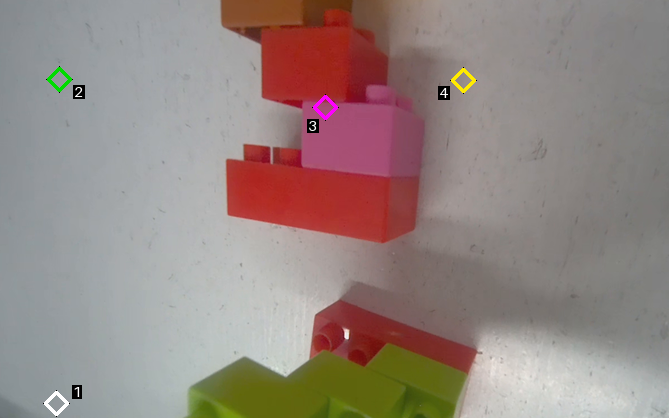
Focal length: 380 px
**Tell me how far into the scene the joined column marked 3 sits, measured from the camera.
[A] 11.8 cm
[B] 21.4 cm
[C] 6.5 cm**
[A] 11.8 cm

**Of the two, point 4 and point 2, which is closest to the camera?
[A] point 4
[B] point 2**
[A] point 4

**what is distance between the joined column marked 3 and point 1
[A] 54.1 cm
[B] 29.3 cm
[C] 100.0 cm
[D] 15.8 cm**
[B] 29.3 cm

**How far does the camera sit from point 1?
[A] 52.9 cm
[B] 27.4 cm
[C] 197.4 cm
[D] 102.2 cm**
[B] 27.4 cm

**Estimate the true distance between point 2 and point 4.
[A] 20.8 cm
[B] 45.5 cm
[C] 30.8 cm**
[A] 20.8 cm

